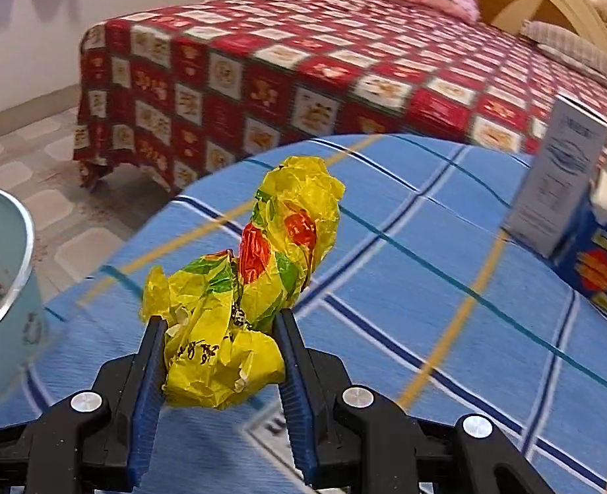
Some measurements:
The range from the camera to the surface at (122, 255) is 23.2 centimeters.
As for the surface at (156, 471) and the surface at (492, 90), the farther away is the surface at (492, 90).
Of the pair the surface at (429, 6) and the surface at (204, 339), the one farther out is the surface at (429, 6).
